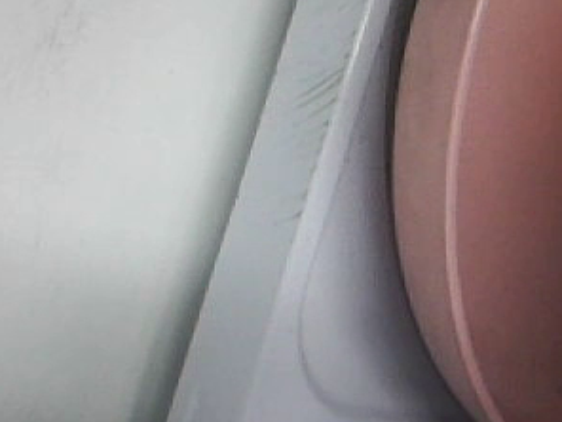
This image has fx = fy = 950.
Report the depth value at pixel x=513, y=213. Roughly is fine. 11 in
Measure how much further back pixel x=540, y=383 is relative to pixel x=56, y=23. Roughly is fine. 2 in
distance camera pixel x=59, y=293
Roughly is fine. 10 in
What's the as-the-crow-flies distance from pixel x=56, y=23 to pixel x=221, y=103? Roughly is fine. 2 in
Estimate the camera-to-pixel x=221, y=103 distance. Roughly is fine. 10 in
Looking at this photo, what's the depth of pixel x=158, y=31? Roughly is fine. 10 in
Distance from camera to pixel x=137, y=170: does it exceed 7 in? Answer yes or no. Yes
